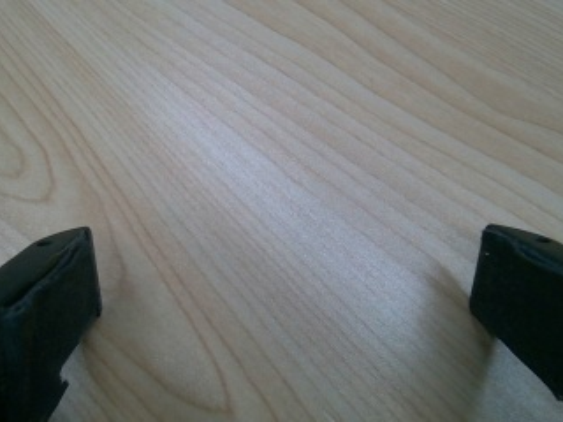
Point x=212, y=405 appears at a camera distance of 8.4 cm.
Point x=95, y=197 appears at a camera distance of 10.5 cm.
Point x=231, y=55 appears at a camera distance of 13.4 cm.
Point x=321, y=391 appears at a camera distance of 8.8 cm.
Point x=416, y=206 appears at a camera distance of 11.2 cm.
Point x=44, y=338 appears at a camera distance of 5.9 cm.
